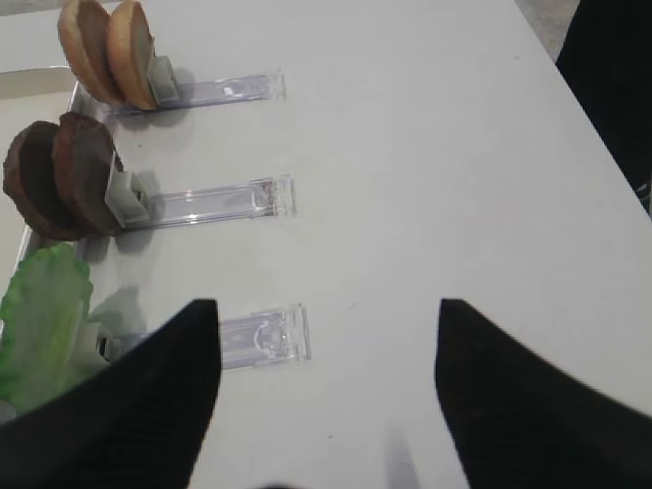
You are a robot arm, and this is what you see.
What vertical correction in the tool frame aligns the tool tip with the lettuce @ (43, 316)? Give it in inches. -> Shift 3.0 in down.
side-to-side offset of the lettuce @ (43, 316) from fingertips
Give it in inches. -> Probably 6.1 in to the left.
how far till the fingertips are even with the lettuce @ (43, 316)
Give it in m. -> Approximately 0.132 m.
